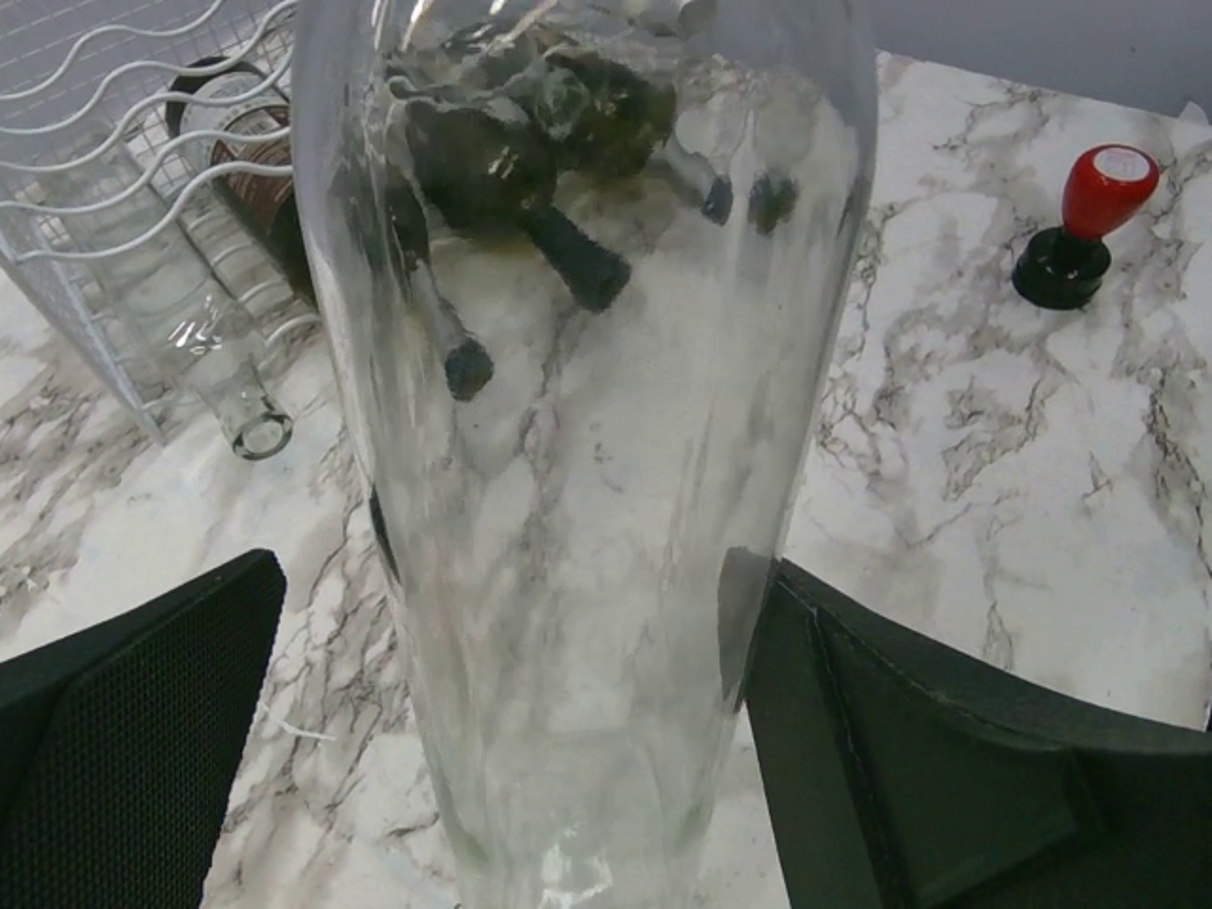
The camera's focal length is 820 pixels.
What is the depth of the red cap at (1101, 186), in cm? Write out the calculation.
Actual size ≈ 3.5 cm
Edge pixels: (1076, 161), (1130, 215)
Apparent size = sqrt((1130 - 1076)^2 + (215 - 161)^2) = 76 px
Depth = focal length * actual size / apparent size = 820 * 3.5 / 76 = 37.8 cm
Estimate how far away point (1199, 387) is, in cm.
39.1
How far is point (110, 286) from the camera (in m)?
0.496
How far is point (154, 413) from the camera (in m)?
0.443
